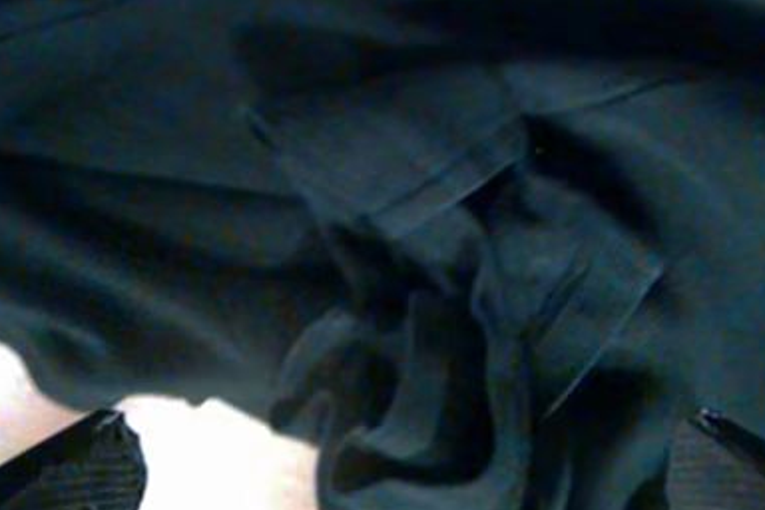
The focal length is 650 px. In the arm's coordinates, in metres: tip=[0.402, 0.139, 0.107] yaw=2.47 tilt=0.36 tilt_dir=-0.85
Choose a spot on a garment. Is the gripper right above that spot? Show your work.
Garment: at (481, 158)
Going straight down, the gripper lands at: (516, 238)
Offset right in the picture ≈ -0.010 m
Offset up in the picture ≈ 0.021 m
Picture right, in the arm's axes = (cos(yaw), sin(yaw)) = (cos(2.47), sin(2.47)) = (-0.783, 0.622)
Picture up, in the arm's axes = (-sin(yaw), cos(yaw)) = (-0.622, -0.783)
Move = offset right × picture right + offset up × picture up = -0.010 × (-0.783, 0.622) + 0.021 × (-0.622, -0.783) = (-0.005, -0.023) m
Target = tip + move = (0.402, 0.139) + (-0.005, -0.023) = (0.397, 0.116) m
Distance to move = √((-0.005)² + (-0.023)²) = 0.024 m
Lined up (within 0.02 m)? 0.024 ≥ 0.02, so no
